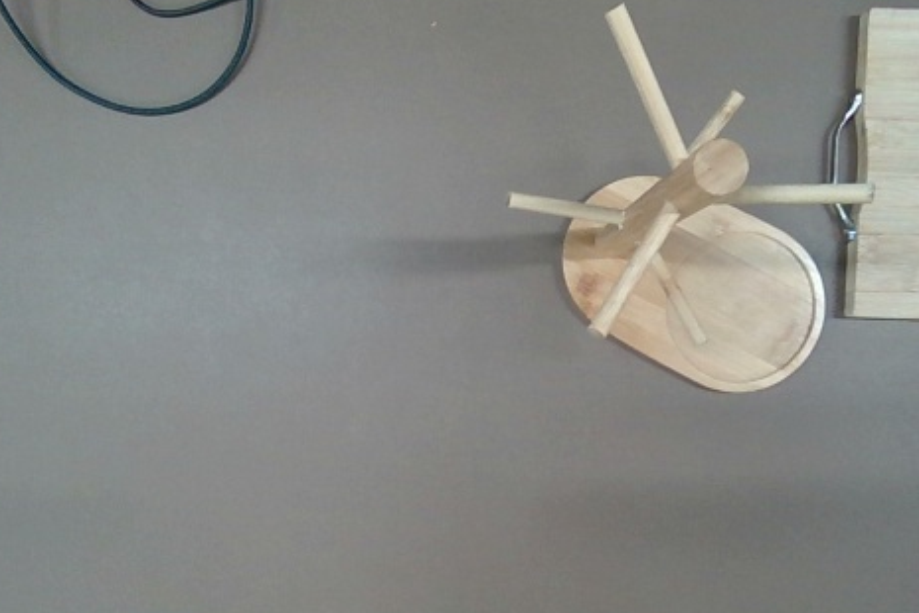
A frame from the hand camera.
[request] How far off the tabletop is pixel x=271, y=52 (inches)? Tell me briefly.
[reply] It's 0.0 in up.
